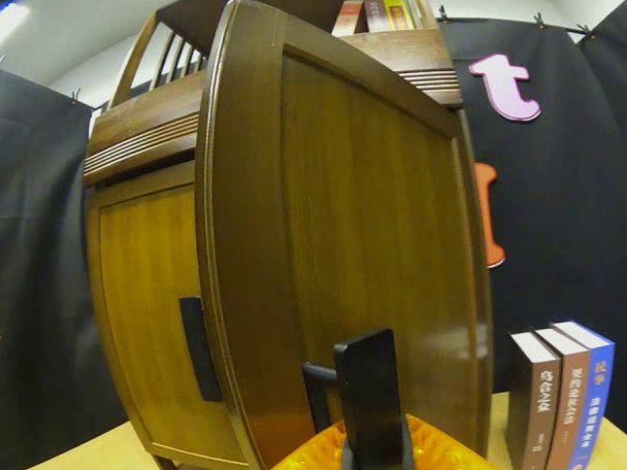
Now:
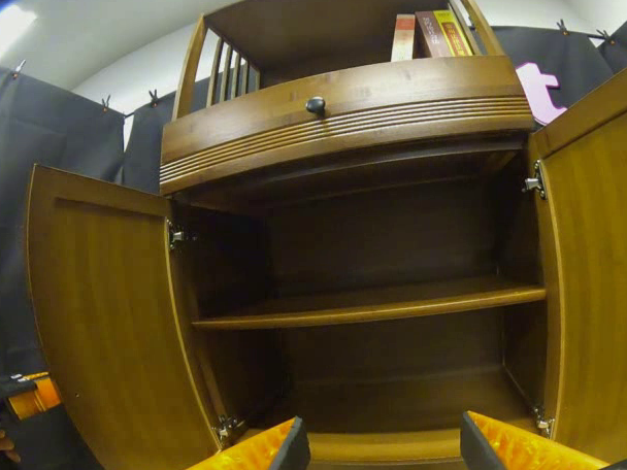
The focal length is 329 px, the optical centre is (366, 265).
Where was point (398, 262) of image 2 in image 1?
hidden
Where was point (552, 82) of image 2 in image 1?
[521, 75]
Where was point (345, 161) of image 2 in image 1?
hidden
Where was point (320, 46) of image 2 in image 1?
hidden
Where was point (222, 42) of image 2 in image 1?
[173, 34]
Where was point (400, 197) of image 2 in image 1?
hidden
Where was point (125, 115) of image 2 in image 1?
[93, 108]
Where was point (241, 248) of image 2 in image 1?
hidden
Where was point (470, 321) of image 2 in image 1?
hidden
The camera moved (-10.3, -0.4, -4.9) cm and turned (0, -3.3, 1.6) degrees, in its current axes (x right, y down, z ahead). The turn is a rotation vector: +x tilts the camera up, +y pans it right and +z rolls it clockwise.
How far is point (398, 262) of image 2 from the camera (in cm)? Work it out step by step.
Same point in image 1: hidden, so can't triangulate
Estimated depth ≈ 79.8 cm
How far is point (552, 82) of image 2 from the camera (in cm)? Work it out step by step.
Same point in image 1: (521, 75)
Lens distortion: too large to triangulate
Estimated depth ≈ 80.7 cm
